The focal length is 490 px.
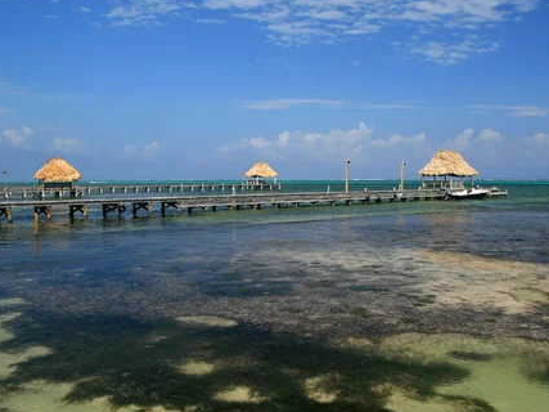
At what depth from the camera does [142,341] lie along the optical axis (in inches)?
325

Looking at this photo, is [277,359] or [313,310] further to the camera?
[313,310]

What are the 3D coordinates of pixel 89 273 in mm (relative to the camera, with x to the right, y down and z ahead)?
(-5315, 1954, 14516)

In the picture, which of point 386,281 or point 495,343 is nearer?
point 495,343

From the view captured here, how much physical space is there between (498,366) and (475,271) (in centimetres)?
753

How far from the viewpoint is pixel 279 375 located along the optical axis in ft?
22.0

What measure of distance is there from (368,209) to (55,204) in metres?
25.5

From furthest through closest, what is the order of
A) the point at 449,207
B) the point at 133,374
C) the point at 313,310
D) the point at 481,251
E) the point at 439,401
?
the point at 449,207 > the point at 481,251 > the point at 313,310 > the point at 133,374 > the point at 439,401

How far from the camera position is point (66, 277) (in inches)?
550

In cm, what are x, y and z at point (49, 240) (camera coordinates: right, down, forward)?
(-1002, 154, 2264)

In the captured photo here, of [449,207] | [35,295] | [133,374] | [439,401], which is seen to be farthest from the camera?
[449,207]

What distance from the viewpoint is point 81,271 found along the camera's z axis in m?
14.9

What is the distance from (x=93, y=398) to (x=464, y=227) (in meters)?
24.5

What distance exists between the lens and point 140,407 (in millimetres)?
5867

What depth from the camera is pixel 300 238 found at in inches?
878

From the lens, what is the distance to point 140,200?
3481cm

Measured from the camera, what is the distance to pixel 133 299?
37.0 ft

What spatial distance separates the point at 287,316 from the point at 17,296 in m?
6.52

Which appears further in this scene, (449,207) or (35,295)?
(449,207)

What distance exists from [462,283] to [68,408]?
9.55 m

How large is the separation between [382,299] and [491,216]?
87.7 feet

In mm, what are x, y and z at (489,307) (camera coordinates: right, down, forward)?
(4460, 2099, 9927)

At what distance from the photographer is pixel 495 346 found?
757cm
